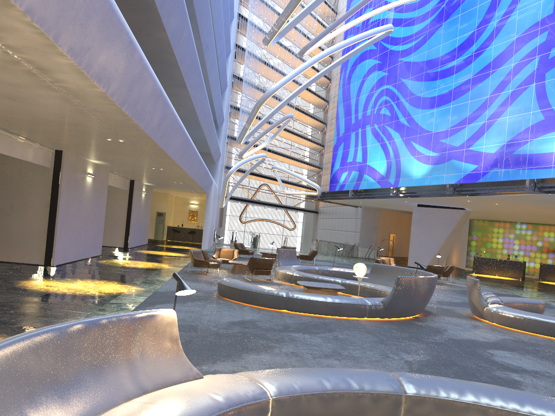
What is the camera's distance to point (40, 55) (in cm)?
590

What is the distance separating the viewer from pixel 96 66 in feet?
22.0

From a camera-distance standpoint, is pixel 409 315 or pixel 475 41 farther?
pixel 475 41

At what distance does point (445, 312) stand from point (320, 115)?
48.4 meters

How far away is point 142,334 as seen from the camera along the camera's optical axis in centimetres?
425

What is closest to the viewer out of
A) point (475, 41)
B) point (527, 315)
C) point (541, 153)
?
point (527, 315)

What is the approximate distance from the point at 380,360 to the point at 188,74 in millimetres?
11548

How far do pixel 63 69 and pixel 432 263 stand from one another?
30106 millimetres

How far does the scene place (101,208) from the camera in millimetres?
20124

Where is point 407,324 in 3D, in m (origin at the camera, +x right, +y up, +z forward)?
(2.74, -2.45, 11.03)

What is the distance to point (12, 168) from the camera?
15.4 metres

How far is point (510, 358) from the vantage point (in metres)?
8.57

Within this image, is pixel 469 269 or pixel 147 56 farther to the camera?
pixel 469 269

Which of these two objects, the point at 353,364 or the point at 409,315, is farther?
the point at 409,315

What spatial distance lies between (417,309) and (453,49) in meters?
22.1

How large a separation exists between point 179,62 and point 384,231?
119 feet

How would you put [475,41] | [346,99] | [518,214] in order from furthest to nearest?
1. [346,99]
2. [518,214]
3. [475,41]

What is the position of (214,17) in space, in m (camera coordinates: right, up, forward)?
(-2.95, 8.89, 24.76)

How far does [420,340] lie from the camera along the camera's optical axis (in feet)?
30.8

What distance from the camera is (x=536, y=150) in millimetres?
23621

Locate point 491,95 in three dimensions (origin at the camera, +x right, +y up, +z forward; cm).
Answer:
(1071, 565, 2662)

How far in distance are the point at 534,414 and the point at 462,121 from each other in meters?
25.8

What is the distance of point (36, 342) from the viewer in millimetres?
3243
